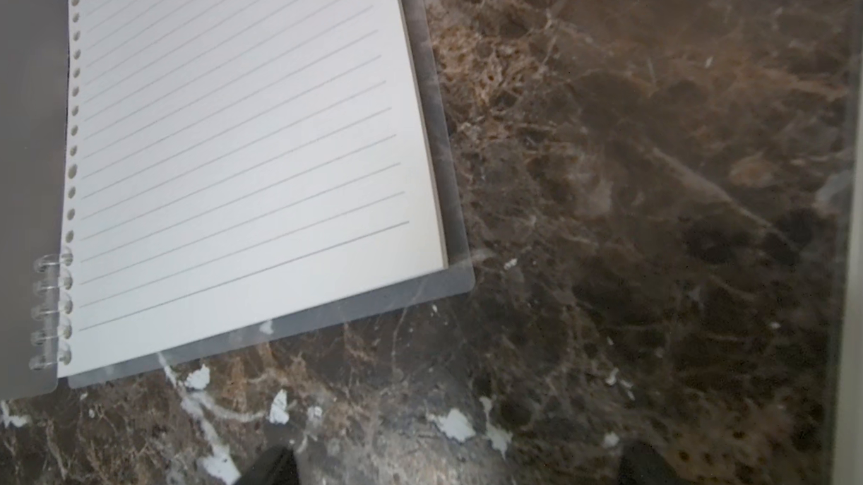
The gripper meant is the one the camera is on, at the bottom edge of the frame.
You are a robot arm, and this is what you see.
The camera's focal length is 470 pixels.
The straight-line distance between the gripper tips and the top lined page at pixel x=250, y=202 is 11.8 cm.
